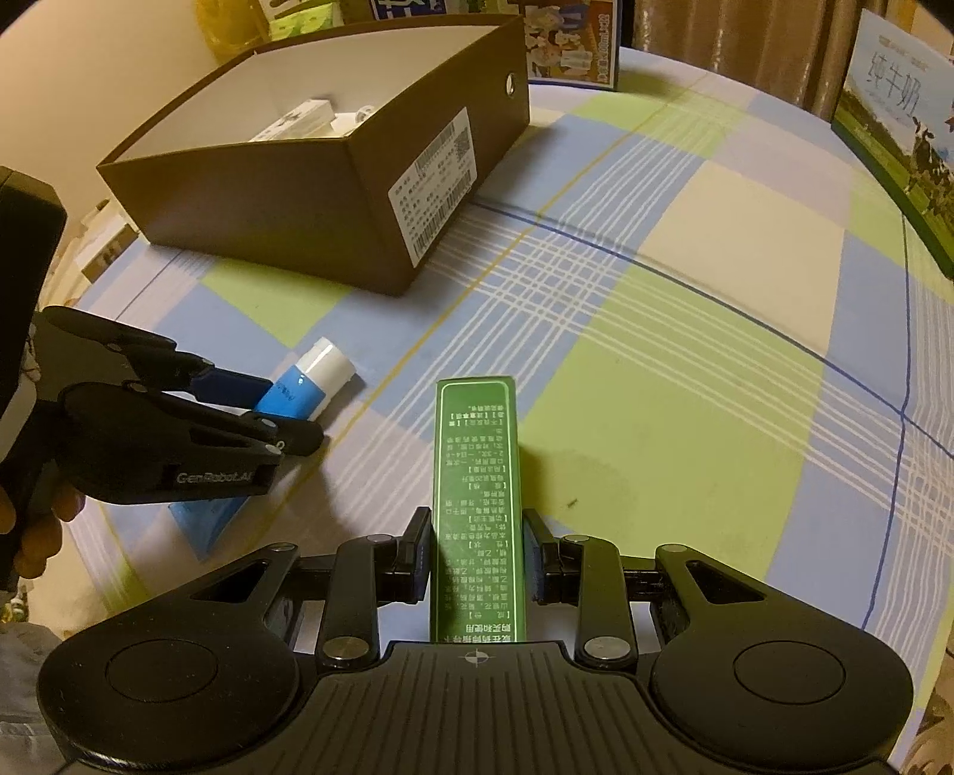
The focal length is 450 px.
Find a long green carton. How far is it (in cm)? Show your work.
Location: (477, 465)
Endpoints: (431, 509), (521, 509)
Size in pixels = 521 - 431 = 90 px
Real size ~ 2.7 cm
Distance = focal length * real size / size in pixels = 450 * 2.7 / 90 = 13.5 cm
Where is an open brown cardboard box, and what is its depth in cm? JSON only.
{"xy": [334, 197], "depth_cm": 20.7}
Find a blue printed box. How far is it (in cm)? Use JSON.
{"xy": [567, 42], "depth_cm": 34.6}
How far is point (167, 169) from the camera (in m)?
0.23
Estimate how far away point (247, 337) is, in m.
0.27
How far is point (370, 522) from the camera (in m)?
0.21
